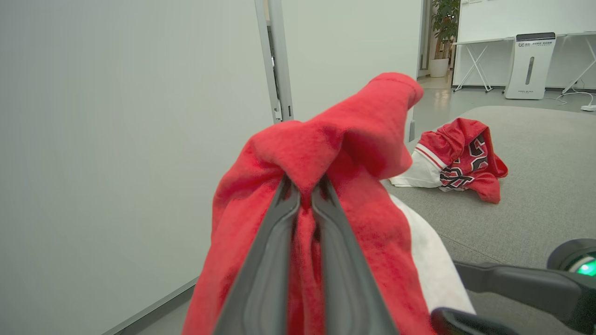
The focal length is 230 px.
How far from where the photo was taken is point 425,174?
1.471 ft

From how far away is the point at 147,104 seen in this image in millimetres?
495

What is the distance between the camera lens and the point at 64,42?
1.252 ft

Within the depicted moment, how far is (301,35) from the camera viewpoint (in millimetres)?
725

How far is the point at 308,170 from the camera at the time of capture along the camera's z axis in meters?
0.084

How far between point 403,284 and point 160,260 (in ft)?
2.198

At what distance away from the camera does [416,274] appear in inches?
3.88

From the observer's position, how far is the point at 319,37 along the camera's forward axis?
30.56 inches

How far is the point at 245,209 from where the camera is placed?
0.334ft

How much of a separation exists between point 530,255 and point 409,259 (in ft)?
1.216

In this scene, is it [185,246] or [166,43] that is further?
[185,246]

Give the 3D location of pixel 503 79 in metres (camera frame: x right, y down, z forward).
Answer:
(2.876, -1.153, 3.070)

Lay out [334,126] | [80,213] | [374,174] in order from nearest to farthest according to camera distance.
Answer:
1. [334,126]
2. [374,174]
3. [80,213]

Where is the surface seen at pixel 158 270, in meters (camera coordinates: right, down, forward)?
(-0.368, 0.288, 0.585)

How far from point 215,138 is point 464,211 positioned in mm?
583

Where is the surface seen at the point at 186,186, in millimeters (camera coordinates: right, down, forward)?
(-292, 65, 589)

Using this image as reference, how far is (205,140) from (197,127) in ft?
0.129

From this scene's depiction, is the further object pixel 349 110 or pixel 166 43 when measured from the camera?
pixel 166 43

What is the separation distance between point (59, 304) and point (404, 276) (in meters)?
0.717

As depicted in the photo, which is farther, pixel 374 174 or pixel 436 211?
pixel 436 211

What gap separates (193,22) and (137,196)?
42.6cm

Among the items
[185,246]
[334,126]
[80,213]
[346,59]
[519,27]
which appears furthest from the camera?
[519,27]

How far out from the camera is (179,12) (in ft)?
1.620
